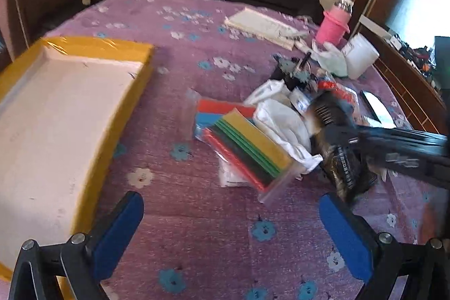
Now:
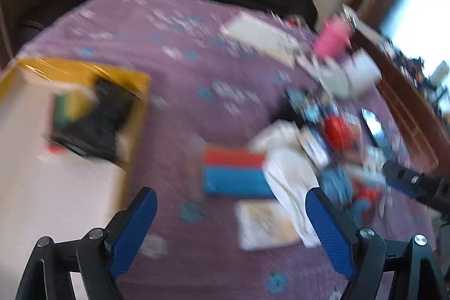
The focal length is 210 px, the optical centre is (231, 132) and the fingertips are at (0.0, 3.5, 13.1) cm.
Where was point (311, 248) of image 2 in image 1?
[304, 196]
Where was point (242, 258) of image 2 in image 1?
[227, 199]
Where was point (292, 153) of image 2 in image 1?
[281, 106]
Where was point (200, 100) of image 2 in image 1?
[199, 69]
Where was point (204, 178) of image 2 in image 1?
[197, 125]
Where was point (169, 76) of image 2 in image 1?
[173, 52]
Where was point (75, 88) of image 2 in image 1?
[89, 61]
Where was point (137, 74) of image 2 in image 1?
[145, 45]
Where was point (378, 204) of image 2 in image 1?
[380, 170]
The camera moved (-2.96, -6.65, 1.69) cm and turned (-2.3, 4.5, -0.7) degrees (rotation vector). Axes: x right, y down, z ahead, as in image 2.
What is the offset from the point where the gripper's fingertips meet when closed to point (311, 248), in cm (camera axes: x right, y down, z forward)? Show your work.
Same point in image 1: (304, 196)
Lens distortion: too large to triangulate
Depth ≈ 20.1 cm
Right of the camera ≈ 9.1 cm
Down from the camera ≈ 13.3 cm
Offset = (right, down, depth) - fingertips = (9.1, 13.3, 20.1) - (0.0, 3.5, 13.1) = (9.1, 9.8, 7.0) cm
Is that point where the fingertips would close? no
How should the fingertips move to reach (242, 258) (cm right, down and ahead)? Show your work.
Same point in image 1: (227, 199)
Lens distortion: too large to triangulate
Depth ≈ 17.5 cm
Right of the camera ≈ 1.0 cm
Down from the camera ≈ 12.2 cm
Offset = (right, down, depth) - fingertips = (1.0, 12.2, 17.5) - (0.0, 3.5, 13.1) = (1.0, 8.7, 4.4) cm
Is that point where the fingertips would close? no
